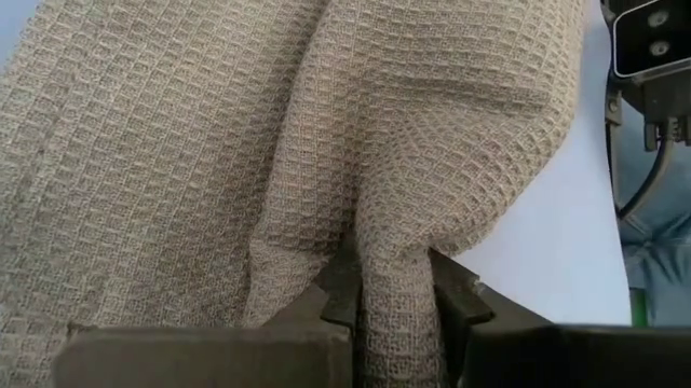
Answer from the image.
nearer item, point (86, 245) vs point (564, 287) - Point (86, 245)
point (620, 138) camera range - 23 cm
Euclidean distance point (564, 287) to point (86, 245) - 20 cm
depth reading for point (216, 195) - 12 cm
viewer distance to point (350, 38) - 11 cm
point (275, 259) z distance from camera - 11 cm
